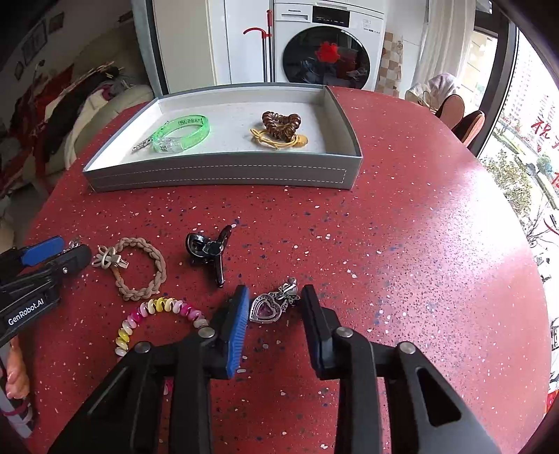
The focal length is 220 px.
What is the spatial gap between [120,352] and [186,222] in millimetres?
112

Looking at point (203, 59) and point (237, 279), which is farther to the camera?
point (203, 59)

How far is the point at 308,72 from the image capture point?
0.927m

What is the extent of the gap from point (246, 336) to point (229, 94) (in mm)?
339

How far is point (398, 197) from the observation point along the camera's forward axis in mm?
178

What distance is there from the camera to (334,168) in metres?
0.162

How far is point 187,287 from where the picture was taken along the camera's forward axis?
0.435 feet

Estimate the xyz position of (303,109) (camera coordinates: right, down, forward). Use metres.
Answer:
(0.044, -0.192, 0.276)

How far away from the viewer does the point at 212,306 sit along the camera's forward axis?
12.6cm

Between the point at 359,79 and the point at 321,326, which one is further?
the point at 359,79

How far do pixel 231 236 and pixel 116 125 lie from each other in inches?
16.86

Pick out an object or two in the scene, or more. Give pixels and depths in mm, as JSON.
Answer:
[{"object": "grey tray", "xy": [224, 173], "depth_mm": 173}, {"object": "red table", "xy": [419, 244], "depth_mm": 149}]

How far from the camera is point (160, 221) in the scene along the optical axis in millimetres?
165

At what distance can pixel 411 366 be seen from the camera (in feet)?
0.170

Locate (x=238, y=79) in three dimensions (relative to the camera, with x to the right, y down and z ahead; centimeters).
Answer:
(-21.0, -96.3, 102.3)

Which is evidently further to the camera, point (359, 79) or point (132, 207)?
point (359, 79)

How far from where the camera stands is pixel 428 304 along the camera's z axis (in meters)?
0.121

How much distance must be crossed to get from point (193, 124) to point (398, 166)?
10.50 inches
